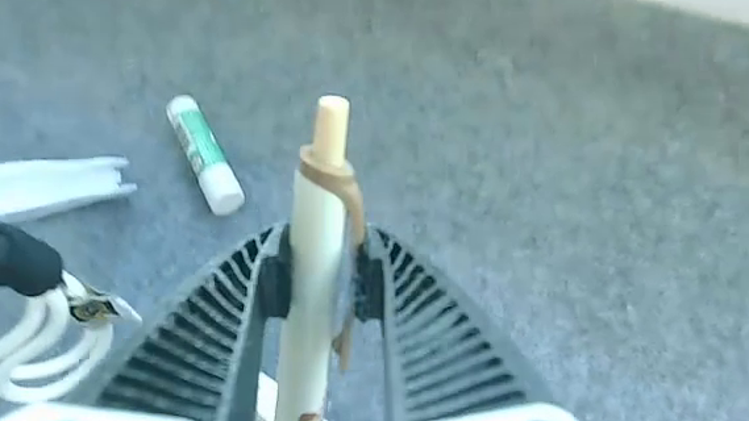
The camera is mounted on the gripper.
The breadth of the green-and-white glue stick at x=220, y=187 is about 19 millimetres.
The green-and-white glue stick at x=220, y=187 sits 334 millimetres from the camera.
